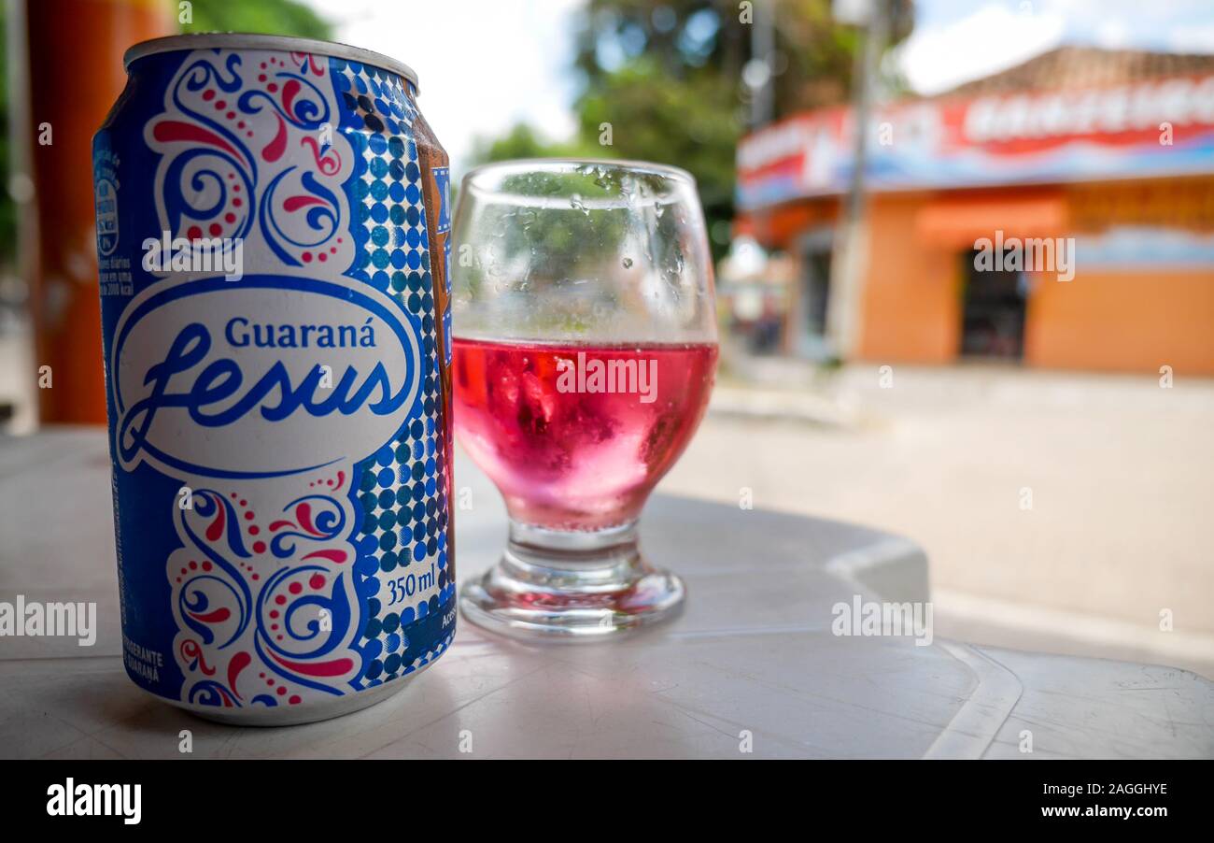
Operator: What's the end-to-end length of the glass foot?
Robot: 2 inches
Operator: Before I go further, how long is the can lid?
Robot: 2 inches
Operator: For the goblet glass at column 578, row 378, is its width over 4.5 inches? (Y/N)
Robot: N
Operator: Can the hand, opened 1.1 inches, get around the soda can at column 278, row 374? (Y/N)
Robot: N
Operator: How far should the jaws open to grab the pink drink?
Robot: 2 inches
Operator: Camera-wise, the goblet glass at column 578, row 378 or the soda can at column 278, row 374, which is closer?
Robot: the soda can
